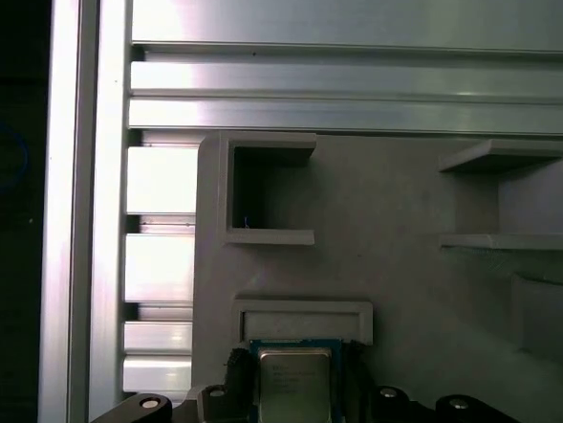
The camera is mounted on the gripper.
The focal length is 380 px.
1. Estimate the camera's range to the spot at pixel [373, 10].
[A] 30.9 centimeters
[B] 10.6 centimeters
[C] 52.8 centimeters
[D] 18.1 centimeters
D
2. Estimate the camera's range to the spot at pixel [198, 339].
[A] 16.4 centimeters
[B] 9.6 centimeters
A
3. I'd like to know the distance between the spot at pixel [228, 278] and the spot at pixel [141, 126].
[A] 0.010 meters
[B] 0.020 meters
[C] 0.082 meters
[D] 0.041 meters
C
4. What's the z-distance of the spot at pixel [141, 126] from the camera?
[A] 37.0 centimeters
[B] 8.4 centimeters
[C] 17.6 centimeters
C
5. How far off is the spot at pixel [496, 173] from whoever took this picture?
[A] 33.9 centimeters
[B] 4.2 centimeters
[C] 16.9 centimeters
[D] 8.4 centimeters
C
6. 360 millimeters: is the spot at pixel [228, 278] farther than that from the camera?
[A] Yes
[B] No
B
